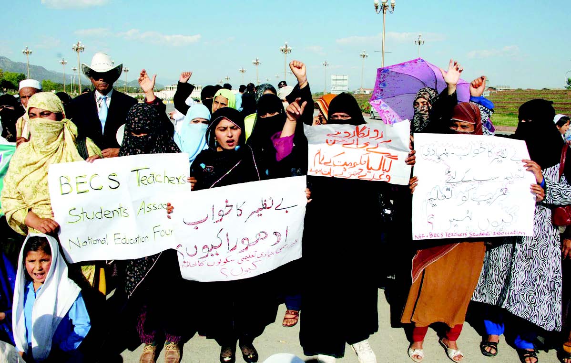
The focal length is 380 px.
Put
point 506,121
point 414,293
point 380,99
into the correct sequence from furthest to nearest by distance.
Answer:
point 506,121
point 380,99
point 414,293

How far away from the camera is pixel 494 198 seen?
3088 millimetres

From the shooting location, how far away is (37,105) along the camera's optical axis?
284 centimetres

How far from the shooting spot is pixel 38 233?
9.36ft

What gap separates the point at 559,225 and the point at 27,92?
275 inches

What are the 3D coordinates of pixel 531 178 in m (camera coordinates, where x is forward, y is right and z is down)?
(3.03, 1.97, -0.02)

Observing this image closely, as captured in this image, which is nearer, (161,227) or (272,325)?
(161,227)

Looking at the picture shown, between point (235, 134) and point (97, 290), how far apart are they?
70.2 inches

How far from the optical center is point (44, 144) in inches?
113

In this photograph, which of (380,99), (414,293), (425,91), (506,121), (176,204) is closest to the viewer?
(176,204)

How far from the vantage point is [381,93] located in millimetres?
4715

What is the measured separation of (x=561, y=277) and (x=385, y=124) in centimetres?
190

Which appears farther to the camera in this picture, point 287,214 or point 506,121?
point 506,121

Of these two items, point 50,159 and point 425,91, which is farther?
point 425,91

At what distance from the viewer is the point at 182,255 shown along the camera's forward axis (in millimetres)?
2848

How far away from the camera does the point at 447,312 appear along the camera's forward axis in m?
3.21

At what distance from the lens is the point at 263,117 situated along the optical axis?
4.66m

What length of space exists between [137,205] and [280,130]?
204 cm

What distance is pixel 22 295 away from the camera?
2.73m

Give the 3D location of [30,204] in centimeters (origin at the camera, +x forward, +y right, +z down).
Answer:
(284, -191, 17)

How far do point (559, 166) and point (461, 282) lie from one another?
119cm

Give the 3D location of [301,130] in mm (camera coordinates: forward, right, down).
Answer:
(3299, 143, -446)

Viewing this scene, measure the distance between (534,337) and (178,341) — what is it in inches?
118
